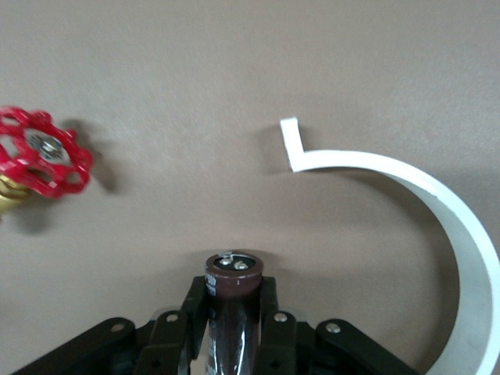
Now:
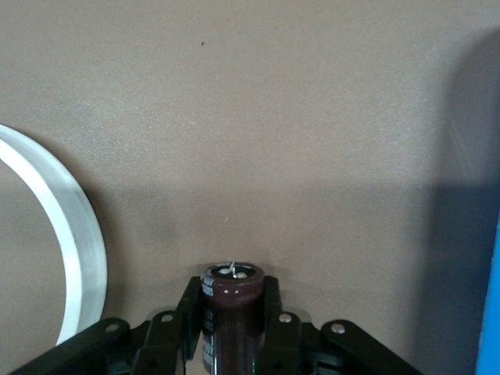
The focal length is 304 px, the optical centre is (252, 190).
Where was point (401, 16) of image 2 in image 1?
out of view
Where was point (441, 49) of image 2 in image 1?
out of view
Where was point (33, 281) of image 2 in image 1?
[396, 306]
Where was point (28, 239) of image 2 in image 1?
[394, 267]
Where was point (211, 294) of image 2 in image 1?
moved
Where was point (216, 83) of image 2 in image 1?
out of view
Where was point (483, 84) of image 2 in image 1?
out of view
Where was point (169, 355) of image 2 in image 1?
on the gripper
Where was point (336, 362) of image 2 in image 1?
on the gripper
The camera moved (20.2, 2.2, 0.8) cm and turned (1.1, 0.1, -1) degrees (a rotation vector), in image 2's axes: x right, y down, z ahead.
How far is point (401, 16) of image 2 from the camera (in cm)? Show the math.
In image 1: out of view, so can't triangulate
Estimated depth ~ 14.4 cm
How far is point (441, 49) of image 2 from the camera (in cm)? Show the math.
In image 1: out of view, so can't triangulate
Estimated depth ~ 14.3 cm
